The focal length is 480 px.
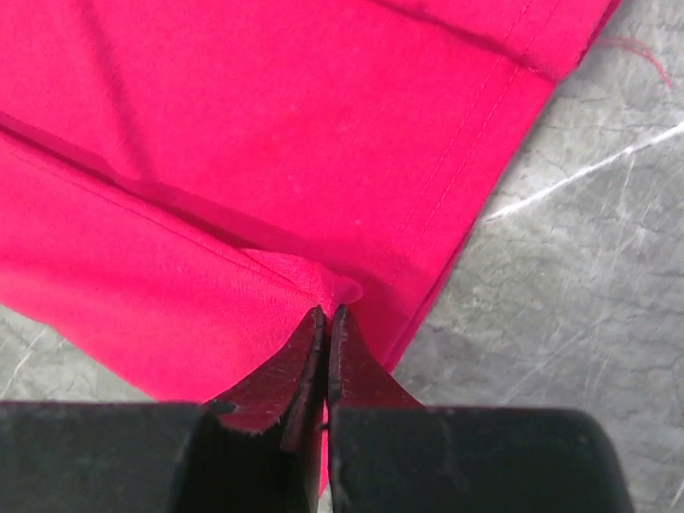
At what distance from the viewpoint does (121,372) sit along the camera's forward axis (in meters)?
0.20

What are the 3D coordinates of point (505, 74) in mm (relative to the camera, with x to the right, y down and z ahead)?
(50, -56, 146)

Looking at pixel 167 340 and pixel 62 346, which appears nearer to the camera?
pixel 167 340

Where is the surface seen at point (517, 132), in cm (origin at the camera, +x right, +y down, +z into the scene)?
(5.5, -3.9, 14.7)

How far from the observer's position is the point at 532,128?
0.493 ft

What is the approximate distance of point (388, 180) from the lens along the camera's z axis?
6.33 inches

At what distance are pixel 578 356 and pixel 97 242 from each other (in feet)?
0.60

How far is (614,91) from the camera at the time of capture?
14.4 cm

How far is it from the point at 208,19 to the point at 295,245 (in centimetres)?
8.4

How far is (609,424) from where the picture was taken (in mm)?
160

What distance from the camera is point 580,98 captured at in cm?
14.6

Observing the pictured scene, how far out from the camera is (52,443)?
0.106ft

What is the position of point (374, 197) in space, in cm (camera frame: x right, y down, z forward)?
(1.1, -2.0, 16.2)

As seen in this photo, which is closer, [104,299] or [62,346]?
[104,299]

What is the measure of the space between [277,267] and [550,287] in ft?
0.31

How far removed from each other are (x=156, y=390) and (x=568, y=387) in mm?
156

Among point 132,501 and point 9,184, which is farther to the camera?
point 9,184

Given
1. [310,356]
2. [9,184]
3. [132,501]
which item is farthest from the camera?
[9,184]

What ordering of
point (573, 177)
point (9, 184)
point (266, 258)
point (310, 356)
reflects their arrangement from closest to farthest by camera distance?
point (310, 356) < point (573, 177) < point (266, 258) < point (9, 184)

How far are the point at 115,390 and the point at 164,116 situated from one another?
0.388ft

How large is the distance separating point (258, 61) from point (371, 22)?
0.04m

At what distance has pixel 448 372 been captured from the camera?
170mm

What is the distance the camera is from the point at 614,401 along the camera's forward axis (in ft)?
0.52
